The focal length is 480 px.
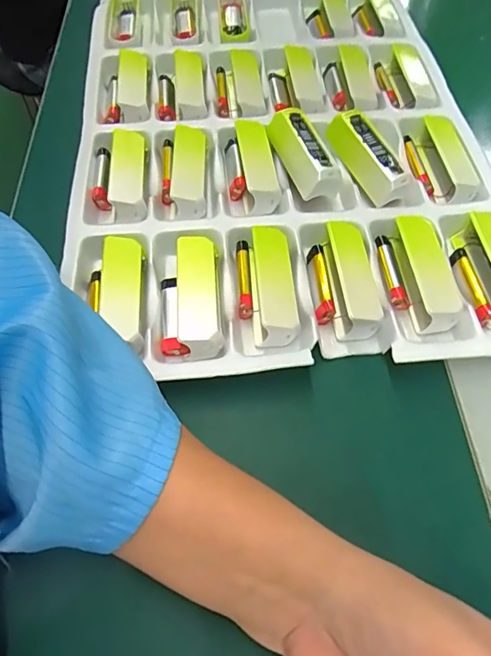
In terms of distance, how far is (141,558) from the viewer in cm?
21.4

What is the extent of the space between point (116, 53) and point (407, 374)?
15.07 inches

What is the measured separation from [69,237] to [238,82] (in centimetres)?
21.3

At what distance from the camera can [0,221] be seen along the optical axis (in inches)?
9.23

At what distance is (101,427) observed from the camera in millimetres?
207

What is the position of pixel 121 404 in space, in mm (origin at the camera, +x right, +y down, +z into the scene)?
(-57, 35, 222)

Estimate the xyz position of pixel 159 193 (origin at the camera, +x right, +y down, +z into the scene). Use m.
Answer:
(-0.064, -0.100, 0.360)

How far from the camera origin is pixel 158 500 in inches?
8.05

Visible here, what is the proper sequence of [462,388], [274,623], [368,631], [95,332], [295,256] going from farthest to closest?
1. [295,256]
2. [462,388]
3. [95,332]
4. [274,623]
5. [368,631]

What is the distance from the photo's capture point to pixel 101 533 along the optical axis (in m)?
0.207

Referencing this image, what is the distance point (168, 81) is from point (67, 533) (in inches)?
14.77

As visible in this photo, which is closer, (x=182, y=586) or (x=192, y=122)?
(x=182, y=586)

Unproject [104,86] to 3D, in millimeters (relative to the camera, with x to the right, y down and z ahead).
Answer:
(-127, -218, 434)

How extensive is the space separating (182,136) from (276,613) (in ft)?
1.085

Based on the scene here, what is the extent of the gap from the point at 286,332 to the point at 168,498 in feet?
0.421

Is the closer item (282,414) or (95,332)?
(95,332)

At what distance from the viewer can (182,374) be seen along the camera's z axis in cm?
27.2

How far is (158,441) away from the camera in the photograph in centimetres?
21.7

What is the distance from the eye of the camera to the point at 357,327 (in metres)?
0.305

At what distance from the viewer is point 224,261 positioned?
322 mm

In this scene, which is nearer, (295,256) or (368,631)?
(368,631)

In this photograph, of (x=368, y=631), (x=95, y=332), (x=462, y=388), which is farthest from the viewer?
(x=462, y=388)

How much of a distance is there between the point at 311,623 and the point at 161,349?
169 mm
